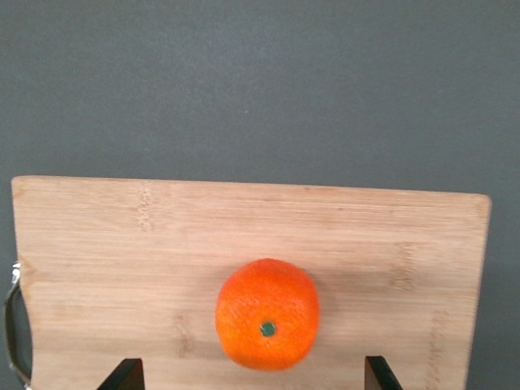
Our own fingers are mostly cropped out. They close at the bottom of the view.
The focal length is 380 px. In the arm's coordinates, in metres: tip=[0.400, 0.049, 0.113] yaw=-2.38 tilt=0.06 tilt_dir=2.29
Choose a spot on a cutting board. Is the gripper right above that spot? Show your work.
Cutting board: at (127, 259)
Going straight down, the gripper lands at: (261, 333)
Gap right in the image ≈ -0.098 m
Gap up in the image ≈ 0.033 m
Image right, in the arm's axes = (cos(yaw), sin(yaw)) = (cos(-2.38), sin(-2.38)) = (-0.724, -0.690)
Image up, in the arm's axes = (-sin(yaw), cos(yaw)) = (0.690, -0.724)
Move = gap right * image right + gap up * image up = -0.098 * (-0.724, -0.690) + 0.033 * (0.690, -0.724) = (0.094, 0.044) m
Goal = tip + move = (0.400, 0.049) + (0.094, 0.044) = (0.494, 0.093) m
Distance to move = sqrt(0.094^2 + 0.044^2) = 0.104 m
Lined up (within 0.02 m)? 0.104 >= 0.02, so no
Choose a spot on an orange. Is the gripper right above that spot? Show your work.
Orange: at (269, 305)
Going straight down, the gripper lands at: (261, 333)
Gap right in the image ≈ 0.005 m
Gap up in the image ≈ 0.016 m
Image right, in the arm's axes = (cos(yaw), sin(yaw)) = (cos(-2.38), sin(-2.38)) = (-0.724, -0.690)
Image up, in the arm's axes = (-sin(yaw), cos(yaw)) = (0.690, -0.724)
Move = gap right * image right + gap up * image up = 0.005 * (-0.724, -0.690) + 0.016 * (0.690, -0.724) = (0.007, -0.015) m
Goal = tip + move = (0.400, 0.049) + (0.007, -0.015) = (0.407, 0.034) m
Distance to move = sqrt(0.007^2 + (-0.015)^2) = 0.017 m
Lined up (within 0.02 m)? 0.017 < 0.02, so yes
